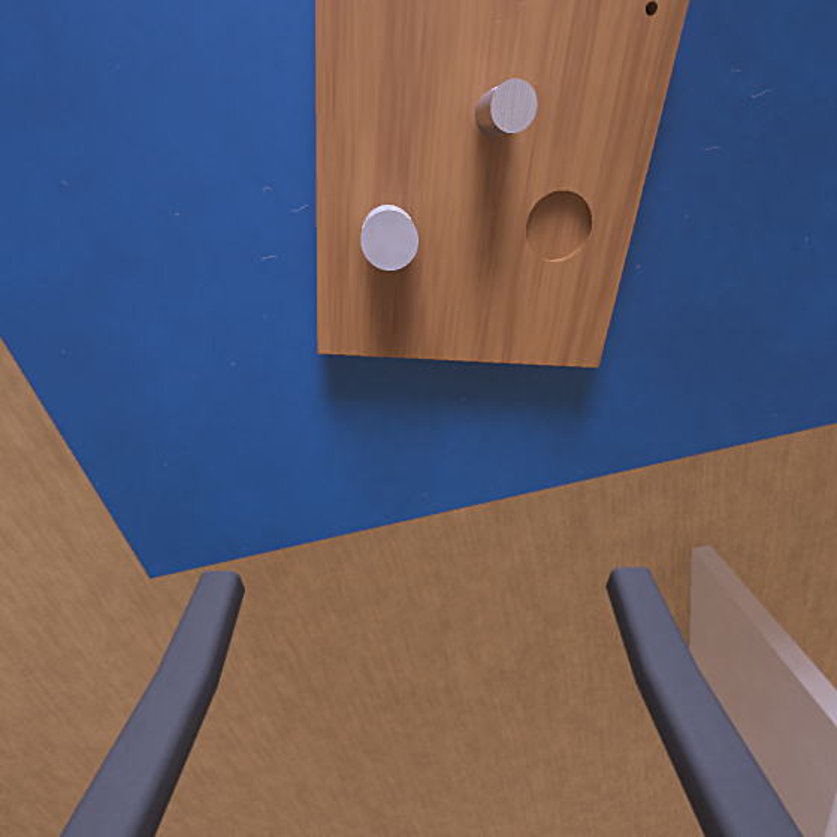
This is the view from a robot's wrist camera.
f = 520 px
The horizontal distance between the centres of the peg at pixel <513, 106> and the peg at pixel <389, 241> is 6.3 centimeters.
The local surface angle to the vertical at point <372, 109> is 90°.
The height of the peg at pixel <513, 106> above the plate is 3.2 centimeters.
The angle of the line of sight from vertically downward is 27°.
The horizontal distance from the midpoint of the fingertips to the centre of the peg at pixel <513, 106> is 11.2 centimeters.
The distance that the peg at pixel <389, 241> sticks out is 2.6 centimeters.
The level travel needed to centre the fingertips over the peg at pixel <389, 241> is 5.9 centimeters.
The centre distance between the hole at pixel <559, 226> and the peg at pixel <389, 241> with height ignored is 7.6 centimeters.
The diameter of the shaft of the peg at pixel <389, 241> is 2.3 centimeters.
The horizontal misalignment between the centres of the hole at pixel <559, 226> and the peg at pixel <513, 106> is 5.4 centimeters.
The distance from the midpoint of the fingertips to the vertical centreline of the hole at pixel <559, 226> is 9.5 centimeters.
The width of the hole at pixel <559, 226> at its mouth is 3.0 centimeters.
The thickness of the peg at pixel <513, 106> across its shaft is 1.6 centimeters.
